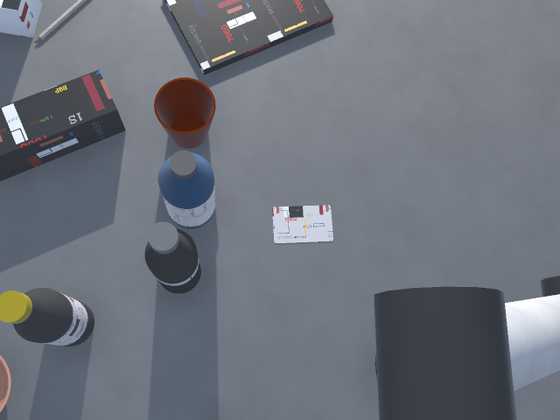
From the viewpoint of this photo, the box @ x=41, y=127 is 75.4 cm away.
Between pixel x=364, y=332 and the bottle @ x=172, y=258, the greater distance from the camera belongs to pixel x=364, y=332.
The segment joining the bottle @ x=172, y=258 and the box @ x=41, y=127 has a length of 29.3 cm.
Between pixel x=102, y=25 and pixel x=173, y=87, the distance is 19.7 cm.
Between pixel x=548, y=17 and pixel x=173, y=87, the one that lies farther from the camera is pixel x=548, y=17.
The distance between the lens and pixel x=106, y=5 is 89.0 cm.
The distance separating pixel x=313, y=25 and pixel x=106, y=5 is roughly 32.6 cm.
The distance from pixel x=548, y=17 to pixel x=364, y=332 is 61.5 cm.
